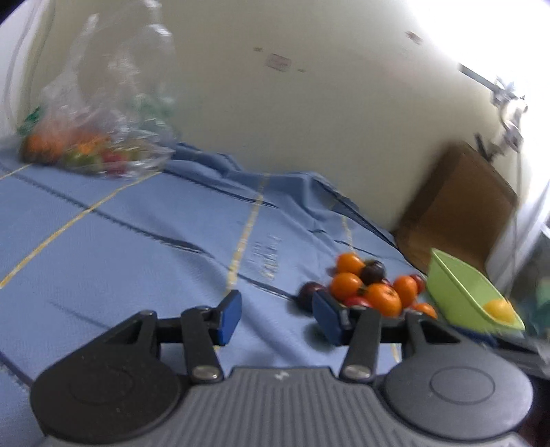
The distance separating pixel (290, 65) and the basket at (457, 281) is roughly 40 centimetres.
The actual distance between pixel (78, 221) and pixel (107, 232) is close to 3 centimetres.
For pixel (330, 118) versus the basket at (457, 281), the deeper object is pixel (330, 118).
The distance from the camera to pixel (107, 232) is 18 centimetres.
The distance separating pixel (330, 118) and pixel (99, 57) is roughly 36 centimetres.
